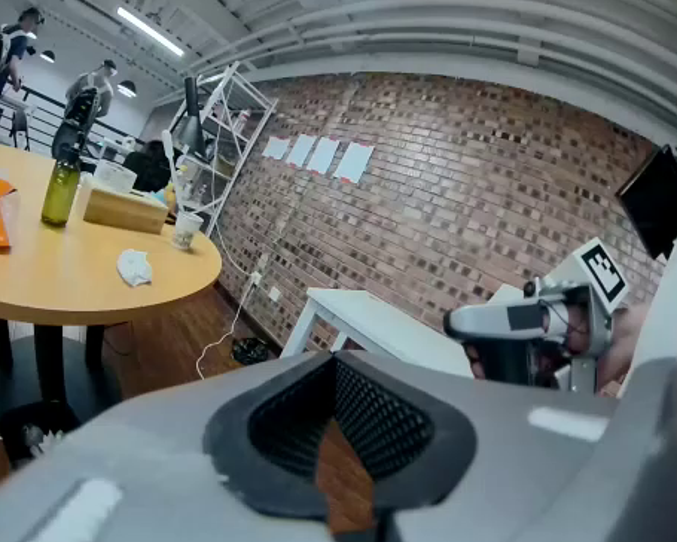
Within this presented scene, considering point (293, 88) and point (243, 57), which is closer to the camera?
point (293, 88)

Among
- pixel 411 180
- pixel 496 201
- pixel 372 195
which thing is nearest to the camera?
pixel 496 201

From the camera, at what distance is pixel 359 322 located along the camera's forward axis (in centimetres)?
73.9

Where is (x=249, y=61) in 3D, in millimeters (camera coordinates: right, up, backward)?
(-1324, 3098, -2353)

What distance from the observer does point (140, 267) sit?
1.086 ft

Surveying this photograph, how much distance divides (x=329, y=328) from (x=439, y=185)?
1.12 metres

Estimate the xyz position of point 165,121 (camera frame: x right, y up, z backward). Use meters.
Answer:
(-3.181, 2.660, -2.904)

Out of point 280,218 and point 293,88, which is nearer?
point 280,218

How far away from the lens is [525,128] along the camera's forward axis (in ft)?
3.18

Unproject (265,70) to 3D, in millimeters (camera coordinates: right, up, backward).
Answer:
(-1050, 2896, -2411)

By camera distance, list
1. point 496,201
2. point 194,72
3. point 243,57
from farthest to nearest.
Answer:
point 194,72 > point 243,57 > point 496,201

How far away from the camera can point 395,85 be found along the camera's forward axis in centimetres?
140.5

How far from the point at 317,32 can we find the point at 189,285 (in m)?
2.50

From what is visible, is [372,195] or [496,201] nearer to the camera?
[496,201]

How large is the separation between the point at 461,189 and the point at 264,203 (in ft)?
5.23

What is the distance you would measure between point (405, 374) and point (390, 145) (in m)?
1.62

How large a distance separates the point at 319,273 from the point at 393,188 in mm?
750

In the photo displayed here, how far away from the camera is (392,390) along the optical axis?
3.07 inches

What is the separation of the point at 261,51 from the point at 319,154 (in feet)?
7.05

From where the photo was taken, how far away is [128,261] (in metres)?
0.32

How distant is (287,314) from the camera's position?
1.63m

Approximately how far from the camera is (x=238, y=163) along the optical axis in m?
2.12

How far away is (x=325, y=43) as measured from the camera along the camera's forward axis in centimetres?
154.2
